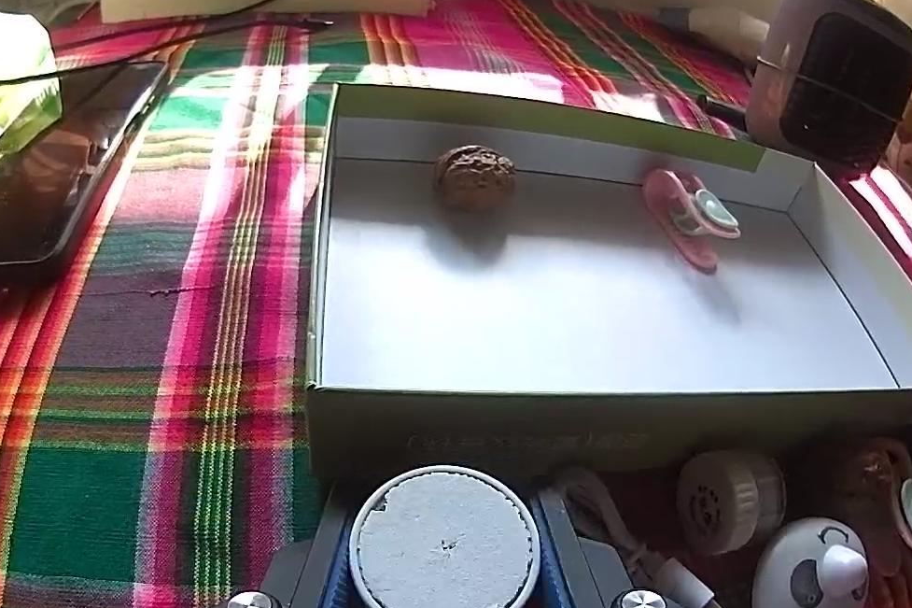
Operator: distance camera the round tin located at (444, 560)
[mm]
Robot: around 94 millimeters
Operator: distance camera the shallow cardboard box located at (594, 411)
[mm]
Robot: around 122 millimeters
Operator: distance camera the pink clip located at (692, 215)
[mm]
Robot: around 212 millimeters
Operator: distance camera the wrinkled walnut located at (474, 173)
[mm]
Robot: around 197 millimeters
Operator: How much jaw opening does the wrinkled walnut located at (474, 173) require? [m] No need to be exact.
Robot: around 0.03 meters
